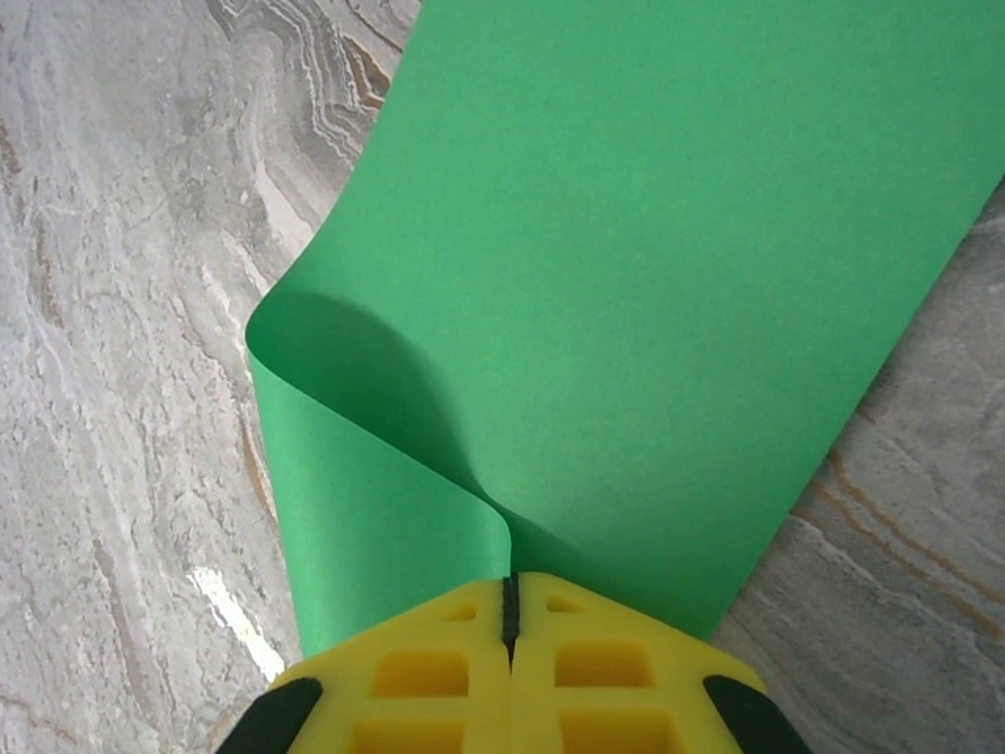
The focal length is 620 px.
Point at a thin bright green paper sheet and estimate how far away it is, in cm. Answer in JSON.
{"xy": [625, 252], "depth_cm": 9.1}
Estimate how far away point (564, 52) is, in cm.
9.7
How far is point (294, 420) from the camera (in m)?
0.11
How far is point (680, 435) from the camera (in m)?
0.09
